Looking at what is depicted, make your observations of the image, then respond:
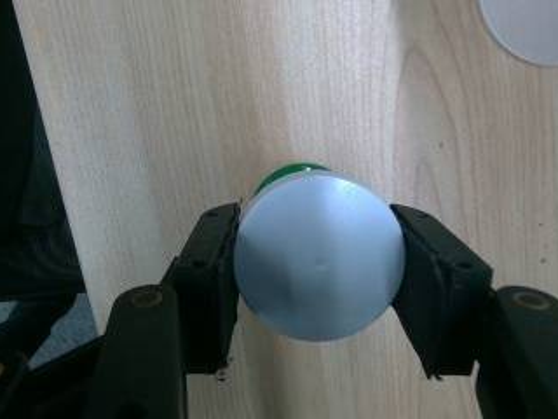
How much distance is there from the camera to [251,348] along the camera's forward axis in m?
0.152

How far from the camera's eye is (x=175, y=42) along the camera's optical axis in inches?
5.14

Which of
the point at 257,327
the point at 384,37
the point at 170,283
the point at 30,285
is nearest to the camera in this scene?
the point at 170,283

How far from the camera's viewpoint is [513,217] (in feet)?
0.459

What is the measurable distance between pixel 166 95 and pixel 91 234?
60 mm

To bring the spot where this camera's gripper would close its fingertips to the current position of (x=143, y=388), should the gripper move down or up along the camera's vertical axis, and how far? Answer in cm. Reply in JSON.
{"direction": "down", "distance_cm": 1.8}

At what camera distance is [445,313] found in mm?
72

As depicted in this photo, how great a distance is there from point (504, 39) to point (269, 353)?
0.470 ft

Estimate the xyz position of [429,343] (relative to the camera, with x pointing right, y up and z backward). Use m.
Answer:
(0.031, -0.027, -0.077)

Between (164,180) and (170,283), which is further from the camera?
(164,180)

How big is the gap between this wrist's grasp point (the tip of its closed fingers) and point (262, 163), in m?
0.038

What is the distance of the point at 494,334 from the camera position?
0.218 feet

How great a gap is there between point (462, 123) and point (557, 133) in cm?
3.4

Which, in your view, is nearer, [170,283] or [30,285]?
[170,283]

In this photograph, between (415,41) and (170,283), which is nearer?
(170,283)

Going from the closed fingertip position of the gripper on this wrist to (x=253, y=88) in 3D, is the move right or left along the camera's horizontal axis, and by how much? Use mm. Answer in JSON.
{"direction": "left", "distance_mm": 18}

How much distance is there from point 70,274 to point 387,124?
231 mm

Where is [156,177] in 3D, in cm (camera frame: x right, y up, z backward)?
(-4.5, 1.2, -14.0)

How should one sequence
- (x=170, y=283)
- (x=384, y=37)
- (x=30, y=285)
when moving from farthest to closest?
1. (x=30, y=285)
2. (x=384, y=37)
3. (x=170, y=283)

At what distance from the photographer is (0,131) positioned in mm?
198

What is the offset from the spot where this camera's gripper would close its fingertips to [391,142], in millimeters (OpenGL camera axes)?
(31, 30, -23)

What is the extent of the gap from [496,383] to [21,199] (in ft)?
0.831

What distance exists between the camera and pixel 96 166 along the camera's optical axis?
139 mm

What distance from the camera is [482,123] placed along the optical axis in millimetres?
134

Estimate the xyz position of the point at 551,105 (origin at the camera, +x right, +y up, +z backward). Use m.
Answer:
(0.096, 0.037, -0.132)

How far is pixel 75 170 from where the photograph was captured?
0.140 metres

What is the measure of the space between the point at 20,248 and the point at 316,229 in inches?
9.73
